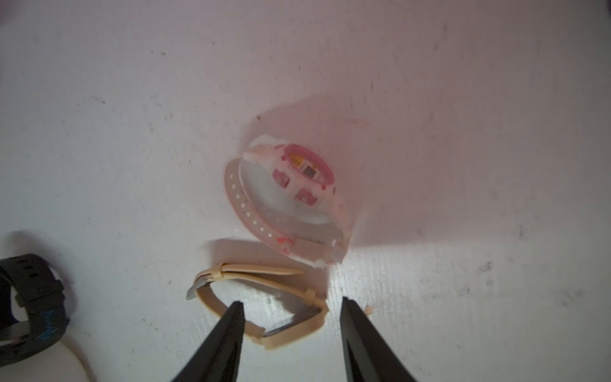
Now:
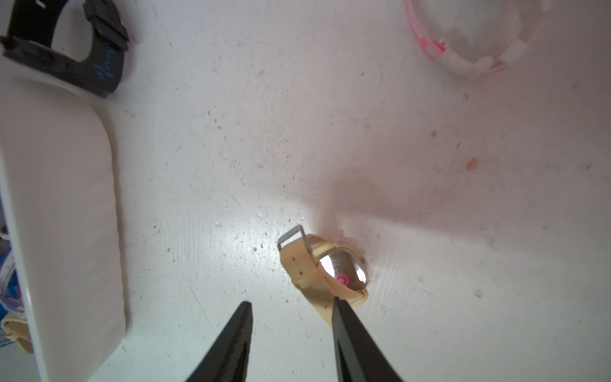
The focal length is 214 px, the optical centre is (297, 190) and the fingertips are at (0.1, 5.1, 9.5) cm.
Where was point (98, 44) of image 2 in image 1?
[34, 319]
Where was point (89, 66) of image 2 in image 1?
[35, 339]
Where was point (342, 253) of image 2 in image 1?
out of view
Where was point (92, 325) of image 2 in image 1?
out of view
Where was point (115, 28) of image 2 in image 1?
[46, 294]
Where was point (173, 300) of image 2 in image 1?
out of view
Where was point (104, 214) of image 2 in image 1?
out of view
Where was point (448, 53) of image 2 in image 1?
[293, 256]
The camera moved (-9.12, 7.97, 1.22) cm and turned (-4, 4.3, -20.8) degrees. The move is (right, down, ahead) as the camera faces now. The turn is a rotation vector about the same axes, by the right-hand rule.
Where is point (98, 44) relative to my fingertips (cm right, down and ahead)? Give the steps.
In image 1: (34, 319)
Lens distortion: small, but non-square pixels can throw off triangulation
Depth ~ 12.4 cm
Right of the camera ~ -11.6 cm
Down from the camera ~ -7.9 cm
Offset = (right, down, depth) - fingertips = (-11.6, -7.9, 12.4) - (0.1, 5.1, 9.5) = (-11.7, -13.0, 2.9) cm
Between the fingers? no
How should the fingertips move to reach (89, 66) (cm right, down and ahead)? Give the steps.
In image 1: (35, 339)
Lens distortion: small, but non-square pixels can throw off triangulation
Depth ~ 12.4 cm
Right of the camera ~ -12.0 cm
Down from the camera ~ -6.7 cm
Offset = (right, down, depth) - fingertips = (-12.0, -6.7, 12.4) - (0.1, 5.1, 9.5) = (-12.1, -11.8, 2.9) cm
Between the fingers? no
